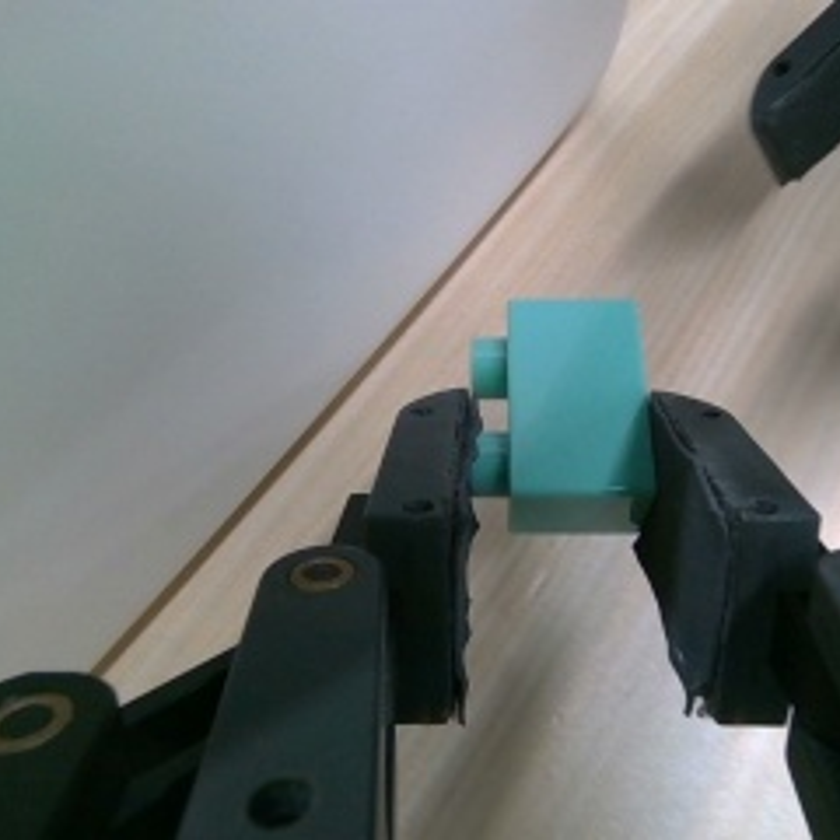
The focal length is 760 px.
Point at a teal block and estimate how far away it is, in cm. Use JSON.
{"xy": [565, 463], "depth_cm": 9.0}
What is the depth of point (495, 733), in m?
0.123
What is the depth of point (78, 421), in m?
0.085
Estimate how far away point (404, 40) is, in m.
0.102
